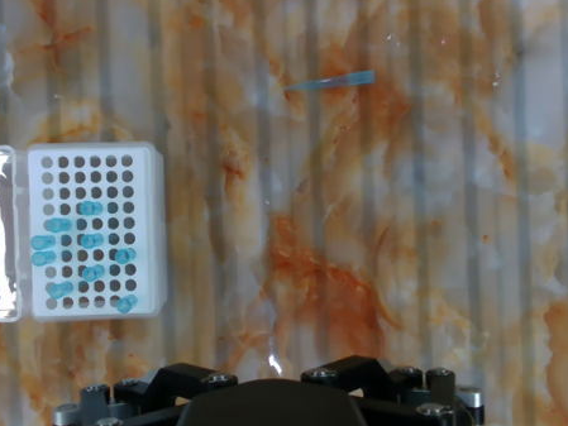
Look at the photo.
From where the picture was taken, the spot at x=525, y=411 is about 46 cm away.
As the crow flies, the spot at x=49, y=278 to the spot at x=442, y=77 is 33 cm.
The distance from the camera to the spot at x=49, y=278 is 38 cm.
